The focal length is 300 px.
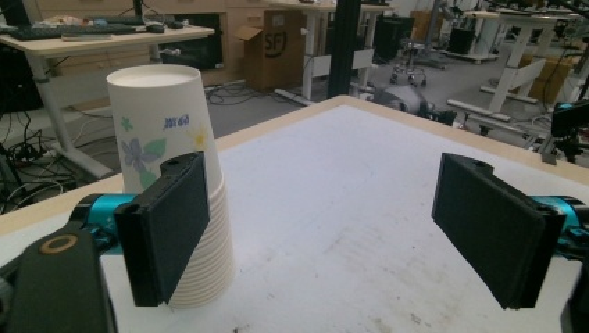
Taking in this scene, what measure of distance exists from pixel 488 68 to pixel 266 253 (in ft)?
15.720

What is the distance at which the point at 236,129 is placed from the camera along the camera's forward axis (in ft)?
6.514

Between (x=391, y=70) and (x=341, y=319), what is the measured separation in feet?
12.309

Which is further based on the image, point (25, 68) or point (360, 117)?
point (25, 68)

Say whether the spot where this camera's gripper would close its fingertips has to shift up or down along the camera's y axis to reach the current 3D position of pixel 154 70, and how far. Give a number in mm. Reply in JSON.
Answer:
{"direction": "up", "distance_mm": 68}

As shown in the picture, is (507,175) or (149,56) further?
(149,56)

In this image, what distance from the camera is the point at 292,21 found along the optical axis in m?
2.474

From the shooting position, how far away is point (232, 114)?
2202 mm

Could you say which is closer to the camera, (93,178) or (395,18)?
(93,178)

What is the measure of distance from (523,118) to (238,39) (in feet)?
8.162

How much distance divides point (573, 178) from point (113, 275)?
2.110ft

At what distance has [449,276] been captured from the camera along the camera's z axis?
0.934 ft

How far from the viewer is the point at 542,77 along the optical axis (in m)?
2.726

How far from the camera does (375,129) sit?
0.576 metres

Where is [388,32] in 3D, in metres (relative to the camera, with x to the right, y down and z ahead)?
(1.216, -1.704, 3.856)

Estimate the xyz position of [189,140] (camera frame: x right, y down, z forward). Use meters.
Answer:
(-0.063, -0.015, 0.183)

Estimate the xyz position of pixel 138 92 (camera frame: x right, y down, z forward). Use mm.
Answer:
(-84, -39, 161)

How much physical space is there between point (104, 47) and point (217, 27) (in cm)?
158.5

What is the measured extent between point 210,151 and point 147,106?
0.050 m

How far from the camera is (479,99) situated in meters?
2.836

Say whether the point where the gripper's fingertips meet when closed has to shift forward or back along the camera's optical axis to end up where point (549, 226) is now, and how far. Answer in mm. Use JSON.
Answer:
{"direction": "back", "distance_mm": 50}

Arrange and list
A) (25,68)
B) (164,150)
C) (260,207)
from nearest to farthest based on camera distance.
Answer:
(164,150) → (260,207) → (25,68)

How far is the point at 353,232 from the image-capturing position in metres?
0.331

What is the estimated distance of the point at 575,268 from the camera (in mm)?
301

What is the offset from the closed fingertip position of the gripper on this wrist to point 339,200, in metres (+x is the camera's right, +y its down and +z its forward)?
(0.047, 0.038, 0.267)

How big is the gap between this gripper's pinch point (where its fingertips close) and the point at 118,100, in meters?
0.127

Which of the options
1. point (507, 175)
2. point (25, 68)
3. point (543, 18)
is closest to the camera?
point (507, 175)
